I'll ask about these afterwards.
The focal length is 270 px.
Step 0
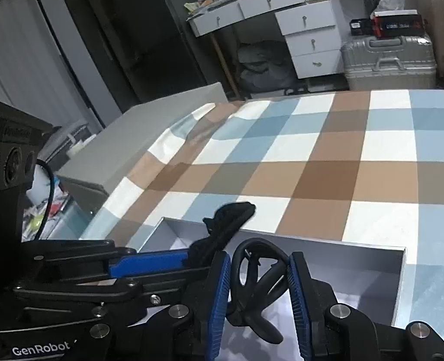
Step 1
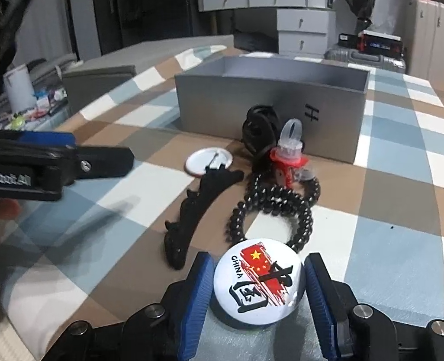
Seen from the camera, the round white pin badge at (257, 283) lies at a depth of 11.0 cm.
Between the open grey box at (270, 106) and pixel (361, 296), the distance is 15.2 cm.
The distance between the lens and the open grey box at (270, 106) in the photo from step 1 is 20.4 cm.
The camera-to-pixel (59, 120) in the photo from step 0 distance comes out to 281.6 cm.
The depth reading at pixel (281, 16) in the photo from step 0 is 132.6 cm.
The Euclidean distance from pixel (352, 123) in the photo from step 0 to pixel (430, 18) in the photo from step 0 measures 129.7 cm.
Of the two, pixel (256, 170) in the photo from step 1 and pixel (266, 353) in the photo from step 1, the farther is pixel (256, 170) in the photo from step 1.
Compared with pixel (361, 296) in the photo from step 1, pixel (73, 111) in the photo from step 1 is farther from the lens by 62.2 cm.
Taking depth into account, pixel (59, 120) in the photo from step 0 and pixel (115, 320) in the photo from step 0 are 347.0 cm apart.
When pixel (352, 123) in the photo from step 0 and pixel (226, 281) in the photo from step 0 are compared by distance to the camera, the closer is pixel (226, 281) in the photo from step 0.
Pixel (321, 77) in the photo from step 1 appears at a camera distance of 26.7 cm.
